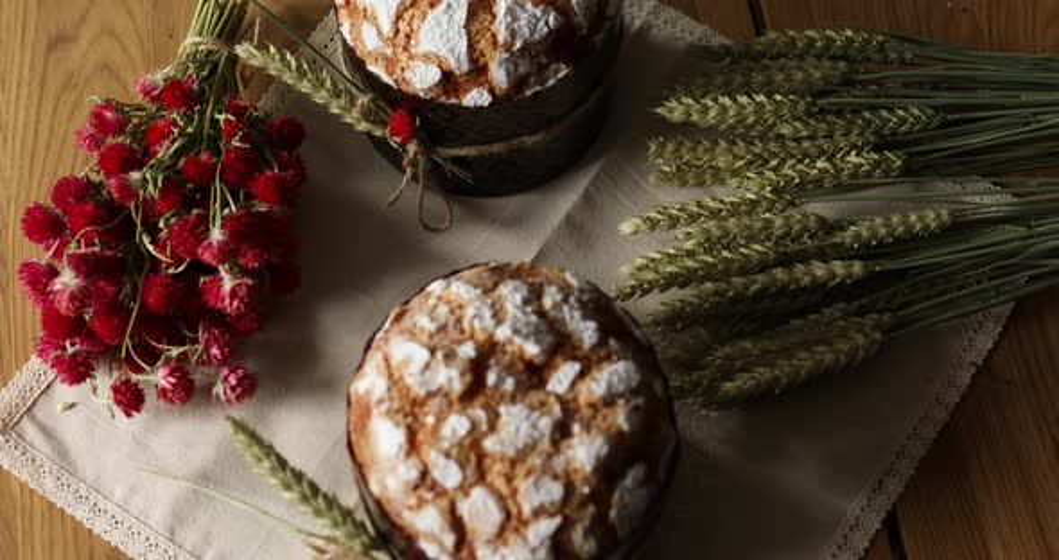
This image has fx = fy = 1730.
Estimate the distance between the camera and the green wheat stalk at [751, 149]. Give it in cm. Number only.
Answer:
79
Judging from the image, how far is pixel [970, 140] from pixel [440, 237]? Give it in cm. Number only.
Answer:
25
How much distance separates the camera from pixel [970, 140]? Give it in cm. Number only.
Answer:
80
In this picture, how far from the camera is pixel [582, 338]? Give it in cm. Number only.
Answer:
71
